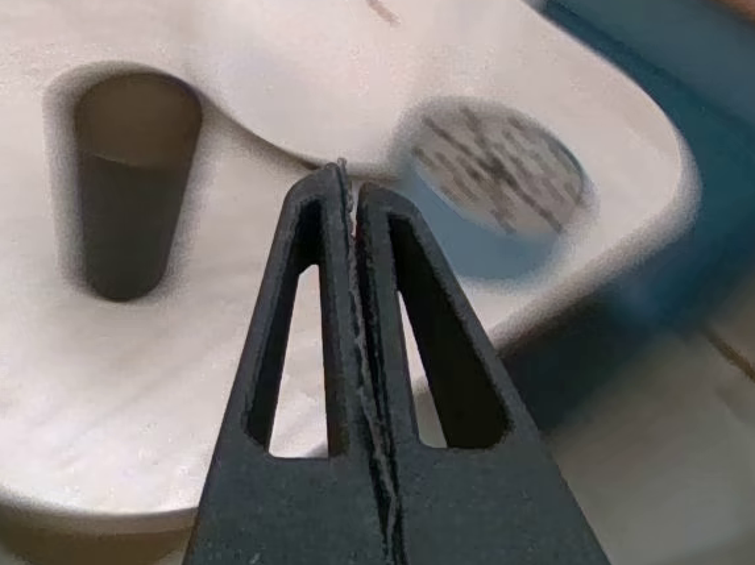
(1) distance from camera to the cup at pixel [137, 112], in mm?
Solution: 456 millimetres
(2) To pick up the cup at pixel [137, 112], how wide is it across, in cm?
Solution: 5.6 centimetres
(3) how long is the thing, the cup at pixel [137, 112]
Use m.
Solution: 0.135 metres
